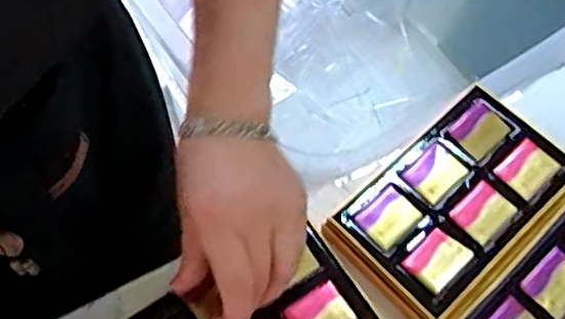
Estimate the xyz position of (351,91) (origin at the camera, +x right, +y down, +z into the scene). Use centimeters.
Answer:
(11.5, -11.2, 103.8)

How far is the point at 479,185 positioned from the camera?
1.499 ft

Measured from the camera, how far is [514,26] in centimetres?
91.5

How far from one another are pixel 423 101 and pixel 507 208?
1.918ft

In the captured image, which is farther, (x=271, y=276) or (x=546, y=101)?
(x=546, y=101)

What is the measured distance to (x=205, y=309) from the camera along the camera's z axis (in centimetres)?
39.1

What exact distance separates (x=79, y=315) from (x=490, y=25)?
2.475ft

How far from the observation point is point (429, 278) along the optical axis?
1.400ft

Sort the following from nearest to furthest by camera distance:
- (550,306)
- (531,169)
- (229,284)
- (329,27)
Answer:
1. (229,284)
2. (550,306)
3. (531,169)
4. (329,27)

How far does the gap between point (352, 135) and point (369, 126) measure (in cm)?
3.1

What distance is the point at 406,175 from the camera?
47.5 centimetres

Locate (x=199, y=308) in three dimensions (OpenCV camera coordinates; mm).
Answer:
(-52, 92, 392)

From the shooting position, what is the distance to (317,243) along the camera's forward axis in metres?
0.44

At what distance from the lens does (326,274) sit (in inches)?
17.00

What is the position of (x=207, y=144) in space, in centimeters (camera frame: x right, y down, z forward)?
(-4.3, -0.9, 36.2)

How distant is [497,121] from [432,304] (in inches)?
6.00

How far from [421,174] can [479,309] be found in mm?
104

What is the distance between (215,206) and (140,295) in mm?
152

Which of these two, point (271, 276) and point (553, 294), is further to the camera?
point (553, 294)

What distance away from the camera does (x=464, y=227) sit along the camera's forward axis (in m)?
0.44

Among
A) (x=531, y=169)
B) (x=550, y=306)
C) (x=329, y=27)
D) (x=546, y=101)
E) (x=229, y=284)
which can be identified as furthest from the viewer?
(x=329, y=27)

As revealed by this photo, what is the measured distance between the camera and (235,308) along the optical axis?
35.1cm
